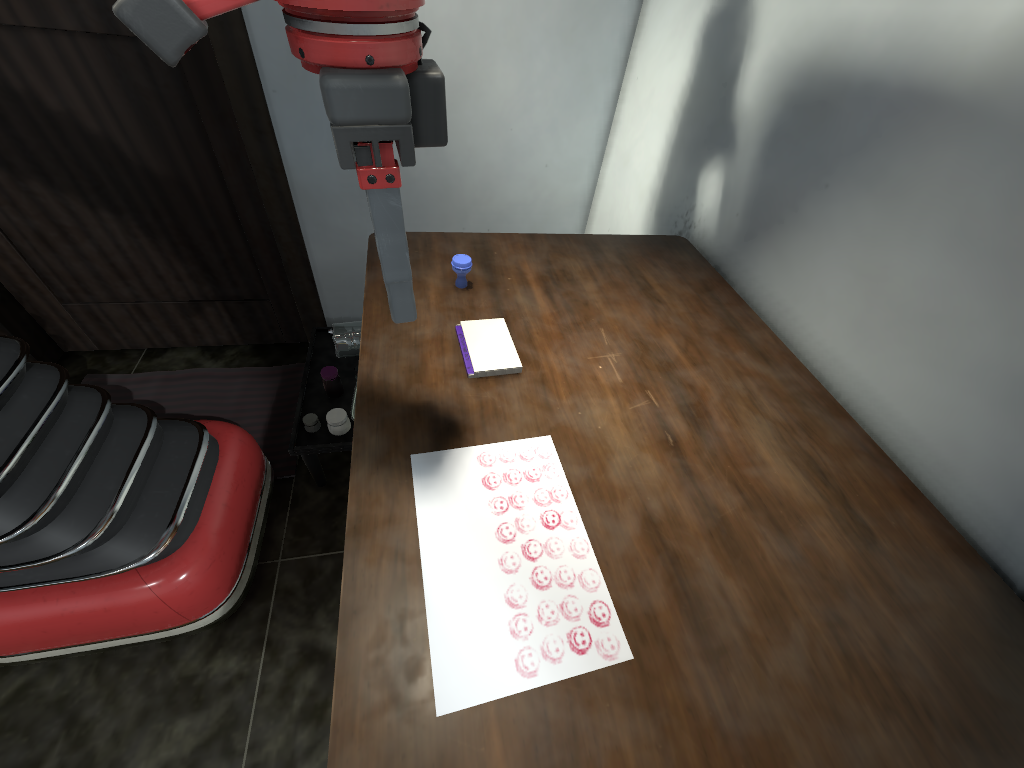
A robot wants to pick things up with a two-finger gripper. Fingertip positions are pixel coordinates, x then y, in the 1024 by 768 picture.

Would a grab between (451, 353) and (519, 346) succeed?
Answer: Yes

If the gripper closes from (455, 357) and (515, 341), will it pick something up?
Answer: Yes

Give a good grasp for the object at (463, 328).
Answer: [[451, 352], [519, 346]]

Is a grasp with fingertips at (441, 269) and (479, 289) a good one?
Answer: Yes

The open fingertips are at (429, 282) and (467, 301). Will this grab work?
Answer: No

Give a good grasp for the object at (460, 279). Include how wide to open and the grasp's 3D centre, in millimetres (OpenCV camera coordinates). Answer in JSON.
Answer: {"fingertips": [[444, 276], [477, 278]], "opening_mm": 49, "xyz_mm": [-75, -156, 609]}

